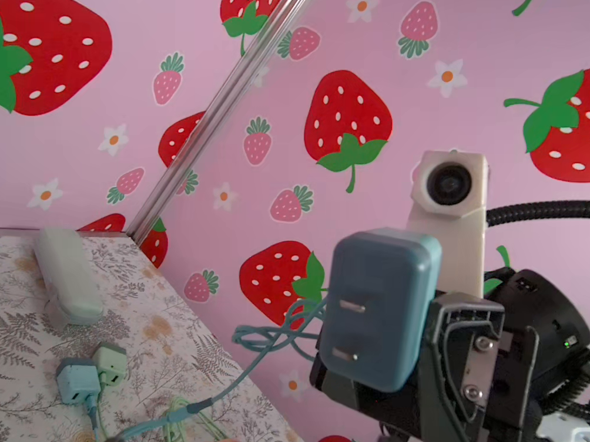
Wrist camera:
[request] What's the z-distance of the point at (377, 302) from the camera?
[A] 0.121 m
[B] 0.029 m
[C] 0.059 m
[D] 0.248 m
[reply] A
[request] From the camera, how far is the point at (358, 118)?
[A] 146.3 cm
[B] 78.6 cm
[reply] B
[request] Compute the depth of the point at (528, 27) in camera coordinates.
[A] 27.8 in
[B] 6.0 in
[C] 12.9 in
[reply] A
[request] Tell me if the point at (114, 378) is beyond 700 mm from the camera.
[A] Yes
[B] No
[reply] B
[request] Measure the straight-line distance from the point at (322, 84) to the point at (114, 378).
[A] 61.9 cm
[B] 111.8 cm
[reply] A
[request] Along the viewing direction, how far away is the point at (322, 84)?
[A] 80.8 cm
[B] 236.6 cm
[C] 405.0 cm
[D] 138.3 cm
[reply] A
